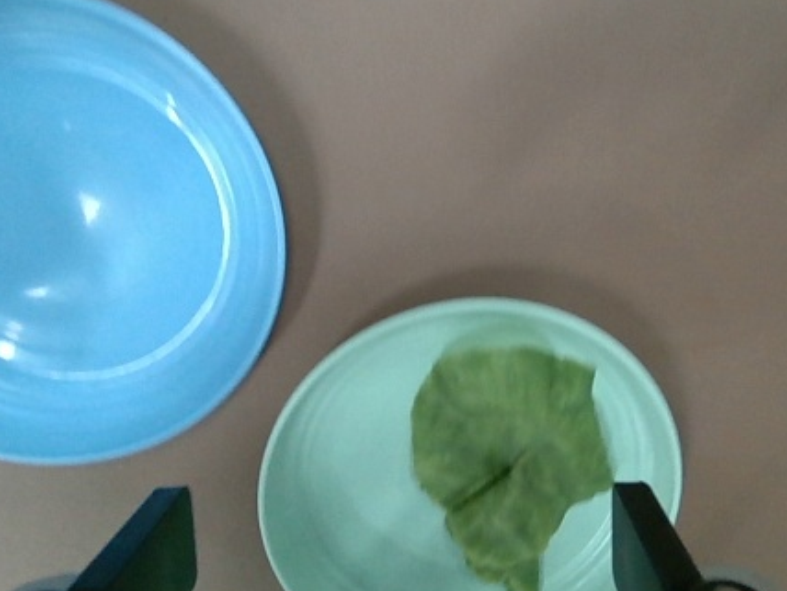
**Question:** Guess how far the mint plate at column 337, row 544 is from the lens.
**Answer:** 35.0 cm or so.

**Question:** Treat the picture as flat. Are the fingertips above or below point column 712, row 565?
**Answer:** The fingertips appear above point column 712, row 565 in the picture.

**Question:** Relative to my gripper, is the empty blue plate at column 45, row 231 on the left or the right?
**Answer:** Should be left.

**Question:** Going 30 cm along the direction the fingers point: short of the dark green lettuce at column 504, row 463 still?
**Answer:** No.

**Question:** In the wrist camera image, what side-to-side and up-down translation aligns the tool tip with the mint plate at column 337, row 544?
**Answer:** Go 4.4 cm left and 11.4 cm down.

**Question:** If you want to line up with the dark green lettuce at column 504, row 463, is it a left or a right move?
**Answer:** Right!

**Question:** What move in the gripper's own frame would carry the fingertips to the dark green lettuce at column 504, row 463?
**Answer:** Go 3.8 cm right, 6.8 cm down and 16.5 cm forward.

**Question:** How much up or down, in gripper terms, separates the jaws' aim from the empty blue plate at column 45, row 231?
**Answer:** You need 4.5 cm up.

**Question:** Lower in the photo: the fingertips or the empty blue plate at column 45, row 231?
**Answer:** The fingertips are lower in the photo.

